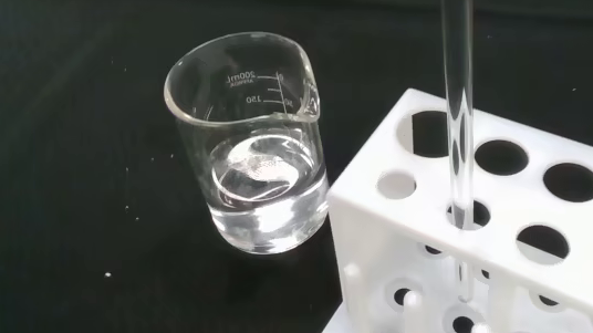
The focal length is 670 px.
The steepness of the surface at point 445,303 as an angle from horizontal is 3 deg.
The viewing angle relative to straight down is 43 deg.
